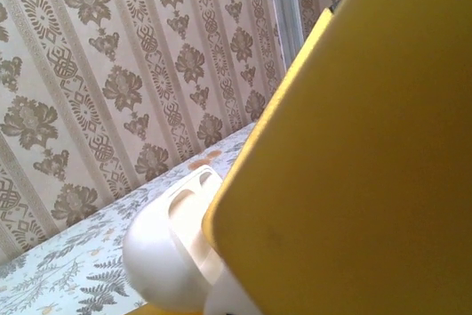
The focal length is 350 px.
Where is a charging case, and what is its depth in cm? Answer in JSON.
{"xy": [164, 252], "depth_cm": 5.0}
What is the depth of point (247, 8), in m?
0.731
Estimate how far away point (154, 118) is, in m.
0.606
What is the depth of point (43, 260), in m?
0.452
